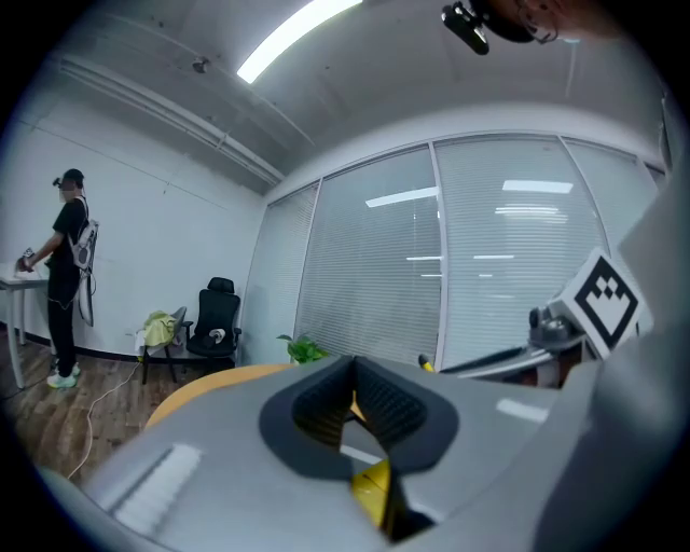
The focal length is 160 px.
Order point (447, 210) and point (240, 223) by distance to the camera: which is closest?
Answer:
point (447, 210)
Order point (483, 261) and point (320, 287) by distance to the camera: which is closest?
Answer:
point (483, 261)
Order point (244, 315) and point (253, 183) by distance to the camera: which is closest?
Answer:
point (244, 315)
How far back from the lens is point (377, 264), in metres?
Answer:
1.02
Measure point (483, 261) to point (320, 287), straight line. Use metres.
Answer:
1.06
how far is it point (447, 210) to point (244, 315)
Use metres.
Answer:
2.29
